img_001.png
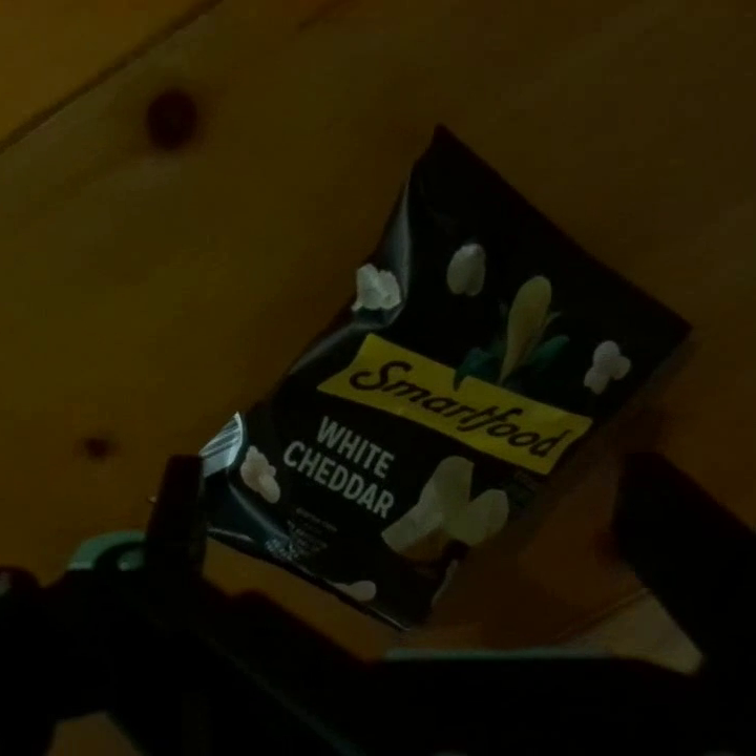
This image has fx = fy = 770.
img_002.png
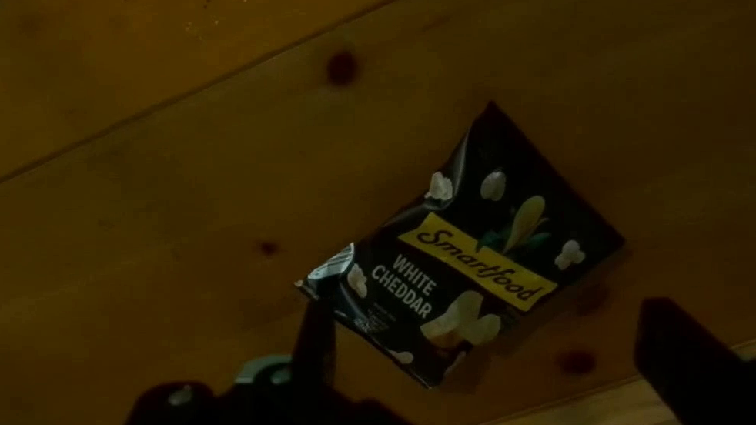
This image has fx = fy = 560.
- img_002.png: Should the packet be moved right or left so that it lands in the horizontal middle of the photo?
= left
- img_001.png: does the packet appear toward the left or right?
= right
